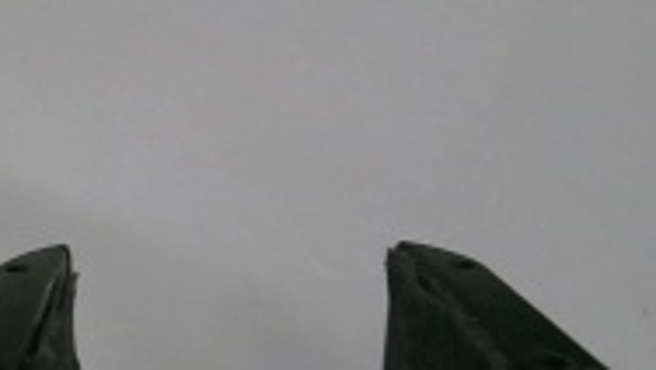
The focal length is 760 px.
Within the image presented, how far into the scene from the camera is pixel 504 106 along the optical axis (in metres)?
0.24

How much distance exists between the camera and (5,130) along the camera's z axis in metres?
0.21

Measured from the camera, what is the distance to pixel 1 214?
0.20 m

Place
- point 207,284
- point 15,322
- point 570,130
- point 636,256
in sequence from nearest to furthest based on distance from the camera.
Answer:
point 15,322 < point 207,284 < point 636,256 < point 570,130

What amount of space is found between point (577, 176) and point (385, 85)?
60mm

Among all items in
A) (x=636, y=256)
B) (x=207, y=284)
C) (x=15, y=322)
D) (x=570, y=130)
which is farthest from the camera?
(x=570, y=130)

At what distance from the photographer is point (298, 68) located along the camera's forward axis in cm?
24.3

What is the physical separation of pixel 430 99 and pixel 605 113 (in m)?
0.05

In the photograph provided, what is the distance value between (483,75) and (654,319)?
88 mm

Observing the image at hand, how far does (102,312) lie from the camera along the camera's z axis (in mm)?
180

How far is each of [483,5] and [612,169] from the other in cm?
7.4

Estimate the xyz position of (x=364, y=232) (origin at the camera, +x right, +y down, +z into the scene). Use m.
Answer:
(0.009, 0.013, 0.206)

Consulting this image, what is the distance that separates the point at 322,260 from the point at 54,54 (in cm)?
11.2

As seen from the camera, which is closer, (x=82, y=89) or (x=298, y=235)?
(x=298, y=235)

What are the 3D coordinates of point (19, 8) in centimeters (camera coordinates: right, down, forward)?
(-10.5, -6.1, 24.9)

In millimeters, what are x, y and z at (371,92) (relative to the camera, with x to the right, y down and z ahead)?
(12, -27, 240)

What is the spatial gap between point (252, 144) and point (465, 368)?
148mm

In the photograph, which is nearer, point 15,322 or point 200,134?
point 15,322

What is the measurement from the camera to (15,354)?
0.227 feet

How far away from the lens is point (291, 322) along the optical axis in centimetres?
18.6

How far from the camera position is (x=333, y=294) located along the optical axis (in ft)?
0.63

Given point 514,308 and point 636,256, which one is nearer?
point 514,308

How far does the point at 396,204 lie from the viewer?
21.4 centimetres
